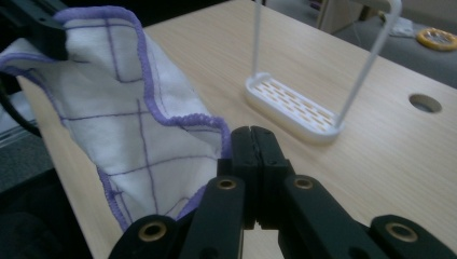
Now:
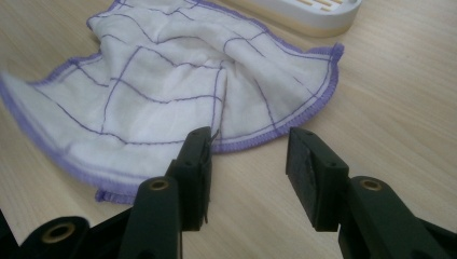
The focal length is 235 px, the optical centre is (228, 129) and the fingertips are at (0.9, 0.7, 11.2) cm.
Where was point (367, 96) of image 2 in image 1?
[343, 193]
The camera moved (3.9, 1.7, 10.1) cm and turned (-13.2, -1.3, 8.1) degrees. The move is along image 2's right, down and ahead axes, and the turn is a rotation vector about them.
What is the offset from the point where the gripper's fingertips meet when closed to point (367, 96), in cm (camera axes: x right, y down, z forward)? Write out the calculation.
In image 1: (343, 193)
Lens distortion: small
With the camera's turn undone = (343, 193) rotated by (13.2, 1.3, -8.1) degrees = (350, 121)
Parallax in y = 121 − 96 = 25 px
Pixels from centre = 121 − 129 = -8 px
Depth = (focal length × move down − pixels from centre × move ahead) / parallax = (235 × 1.7 − (-8) × 10.1) / 25 = (399.5 − (-80.8)) / 25 = 480.3 / 25 = 19.2 cm
Right of the camera = (x − centre x) × depth / focal length = (367 − 228) × 19.2 / 235 = 11.4 cm
Down from the camera = (y − centre y) × depth / focal length = (96 − 129) × 19.2 / 235 = -2.7 cm
From the fingertips = (right, down, depth) − fingertips = (11.4, -2.7, 19.2) − (0.9, 0.7, 11.2) = (10.5, -3.4, 8.0) cm
Between the fingers? no
